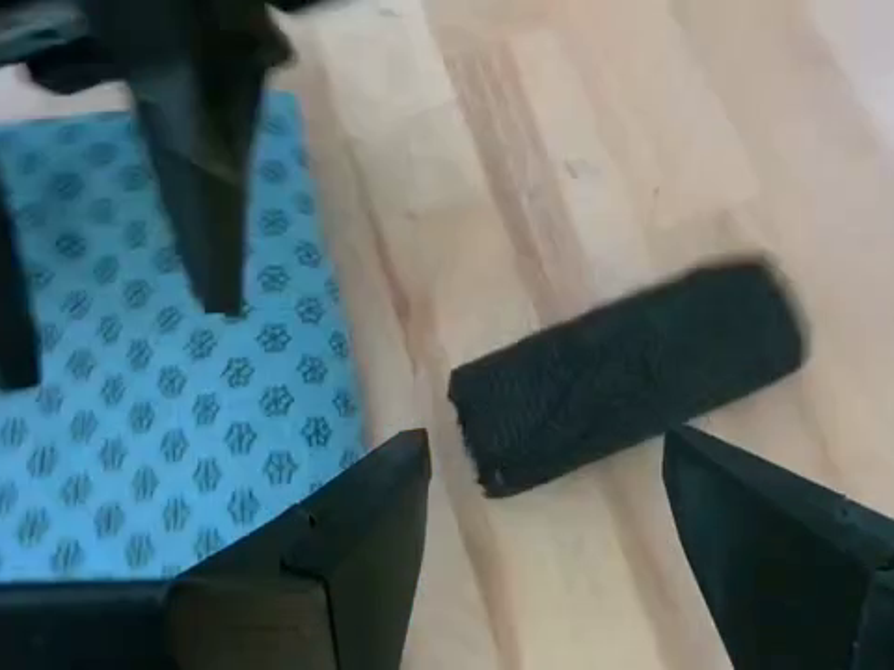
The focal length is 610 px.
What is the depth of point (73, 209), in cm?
20.2
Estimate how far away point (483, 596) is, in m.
0.20
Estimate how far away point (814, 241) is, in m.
0.23
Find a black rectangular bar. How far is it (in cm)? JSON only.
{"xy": [628, 371], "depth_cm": 18.8}
